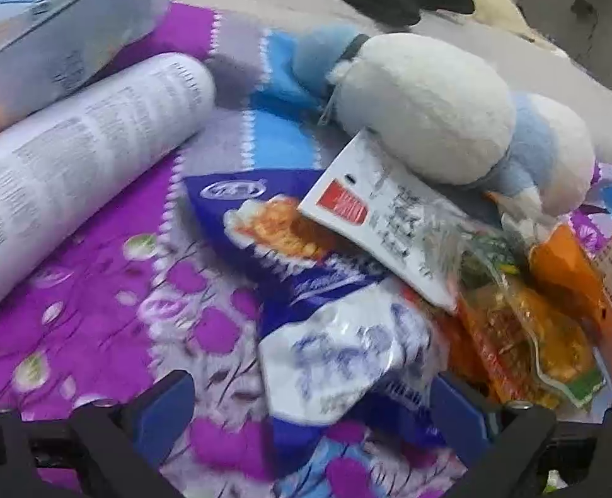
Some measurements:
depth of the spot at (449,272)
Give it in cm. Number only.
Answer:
26.7
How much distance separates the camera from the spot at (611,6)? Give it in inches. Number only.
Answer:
64.1
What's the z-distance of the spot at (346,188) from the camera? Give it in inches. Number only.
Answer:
10.7
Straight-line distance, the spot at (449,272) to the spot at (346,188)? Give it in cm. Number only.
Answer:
7.7
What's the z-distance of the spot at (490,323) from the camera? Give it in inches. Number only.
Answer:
9.1
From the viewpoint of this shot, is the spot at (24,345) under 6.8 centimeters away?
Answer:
No.
